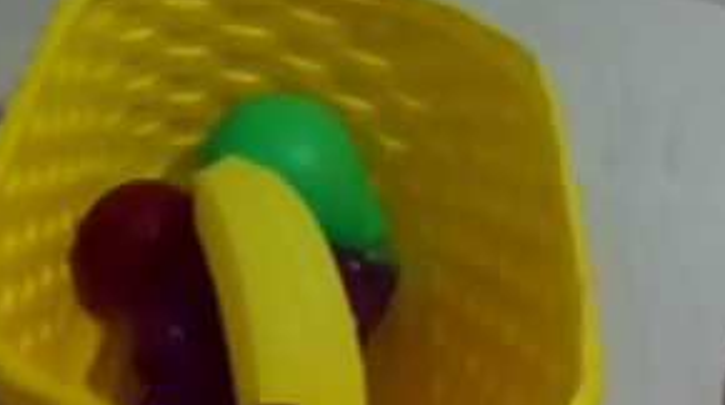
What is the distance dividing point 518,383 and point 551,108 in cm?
9.2

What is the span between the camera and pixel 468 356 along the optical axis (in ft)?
1.081

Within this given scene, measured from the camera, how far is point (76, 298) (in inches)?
13.21

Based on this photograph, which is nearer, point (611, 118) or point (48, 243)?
point (48, 243)

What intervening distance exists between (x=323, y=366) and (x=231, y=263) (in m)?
0.041

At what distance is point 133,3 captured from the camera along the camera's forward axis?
1.144ft

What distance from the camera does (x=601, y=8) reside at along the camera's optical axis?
0.578m

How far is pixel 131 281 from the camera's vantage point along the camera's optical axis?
0.324 m

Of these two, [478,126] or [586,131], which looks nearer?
[478,126]

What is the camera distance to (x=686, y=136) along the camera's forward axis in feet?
1.651

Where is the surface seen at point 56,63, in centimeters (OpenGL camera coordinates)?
(-10.0, 4.6, -30.4)

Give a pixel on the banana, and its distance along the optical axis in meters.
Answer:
(286, 306), 0.275 meters

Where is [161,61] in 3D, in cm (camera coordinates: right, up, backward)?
(-7.8, 5.5, -36.8)

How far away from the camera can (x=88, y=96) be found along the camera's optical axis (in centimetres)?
34.1

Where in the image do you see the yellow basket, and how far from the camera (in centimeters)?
(518,243), 32.2 centimeters

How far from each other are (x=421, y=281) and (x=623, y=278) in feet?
0.360

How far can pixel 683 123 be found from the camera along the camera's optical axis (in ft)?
1.673

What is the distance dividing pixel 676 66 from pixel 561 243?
303 mm

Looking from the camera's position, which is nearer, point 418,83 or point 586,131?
point 418,83
